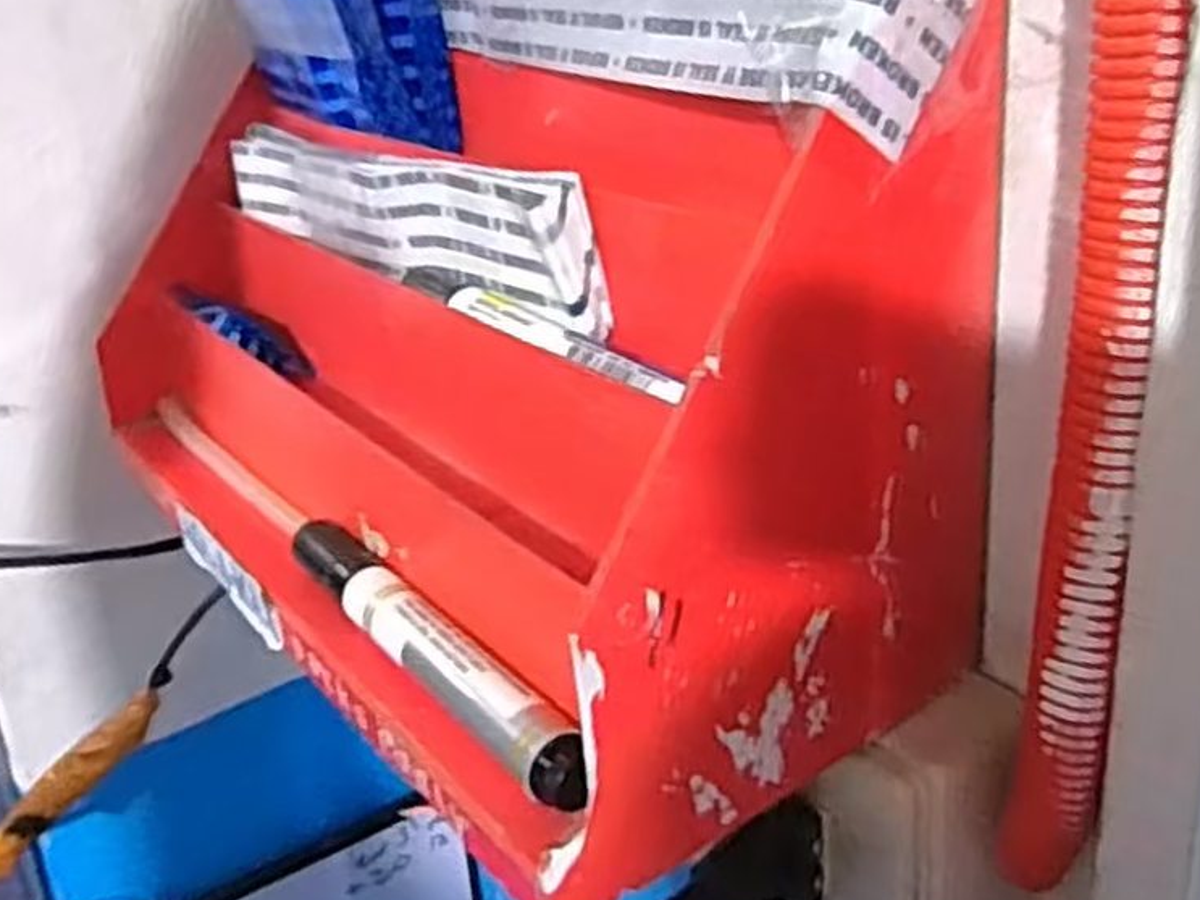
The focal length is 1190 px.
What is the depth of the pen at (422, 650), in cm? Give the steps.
Opposite edges: (303, 524), (587, 795)
True size parallel to the image plane ≈ 9.6 cm
Apparent size = sqrt((587 - 303)^2 + (795 - 524)^2) = 393 px
Depth = focal length * true size / apparent size = 1190 * 9.6 / 393 = 29.1 cm
